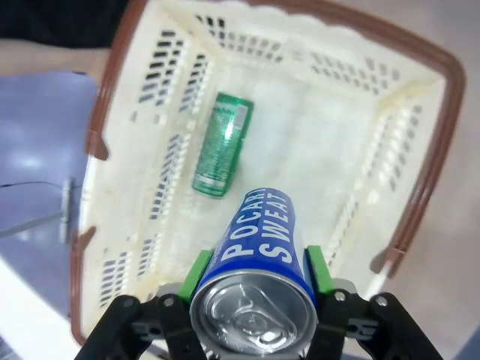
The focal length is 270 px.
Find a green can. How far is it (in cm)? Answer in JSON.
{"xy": [220, 145], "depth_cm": 32.3}
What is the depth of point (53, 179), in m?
1.564
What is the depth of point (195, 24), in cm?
23.1
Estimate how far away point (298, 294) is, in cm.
9.5
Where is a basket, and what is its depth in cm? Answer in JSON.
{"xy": [419, 180], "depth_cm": 14.1}
